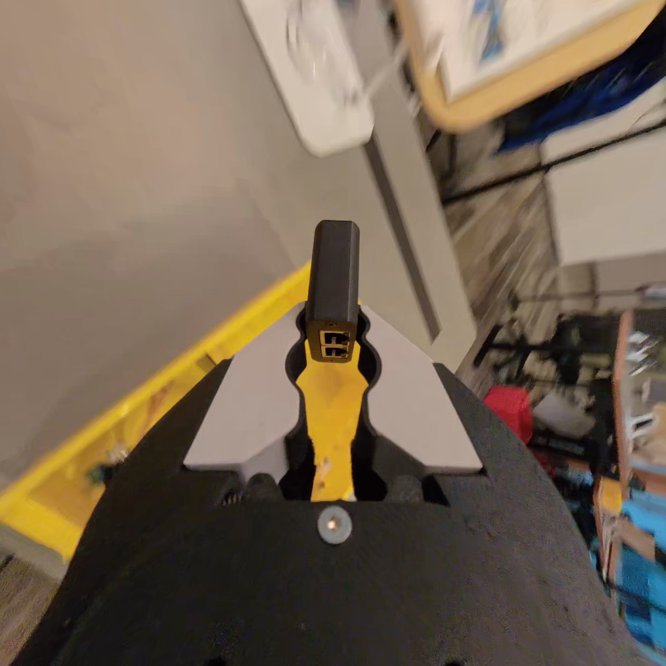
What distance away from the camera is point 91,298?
235 millimetres

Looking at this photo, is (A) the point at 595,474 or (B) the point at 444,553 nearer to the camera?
(B) the point at 444,553

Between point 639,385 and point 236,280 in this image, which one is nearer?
point 236,280

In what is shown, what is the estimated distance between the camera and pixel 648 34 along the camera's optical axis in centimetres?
111.9

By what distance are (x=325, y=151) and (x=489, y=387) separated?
268.6 cm

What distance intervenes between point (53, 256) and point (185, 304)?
0.100 metres

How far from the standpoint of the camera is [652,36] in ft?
3.641

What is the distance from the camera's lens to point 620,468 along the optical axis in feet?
6.223

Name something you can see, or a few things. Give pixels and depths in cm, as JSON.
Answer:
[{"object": "black switch", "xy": [333, 284], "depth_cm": 11.2}]

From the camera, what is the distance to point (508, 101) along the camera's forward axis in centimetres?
29.4

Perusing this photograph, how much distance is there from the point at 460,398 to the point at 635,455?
180.77 inches

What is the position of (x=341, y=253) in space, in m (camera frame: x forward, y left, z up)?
(0.118, -0.003, 0.034)

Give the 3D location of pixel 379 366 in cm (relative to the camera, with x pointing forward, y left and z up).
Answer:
(9.3, -1.5, -1.1)

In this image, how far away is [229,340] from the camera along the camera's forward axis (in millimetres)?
306

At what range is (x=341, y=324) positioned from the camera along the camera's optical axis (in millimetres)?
108

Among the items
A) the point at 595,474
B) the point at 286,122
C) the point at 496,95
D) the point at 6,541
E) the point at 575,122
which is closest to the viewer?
the point at 6,541

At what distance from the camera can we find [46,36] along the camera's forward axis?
21.8cm

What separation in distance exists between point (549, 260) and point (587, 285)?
4.389 feet
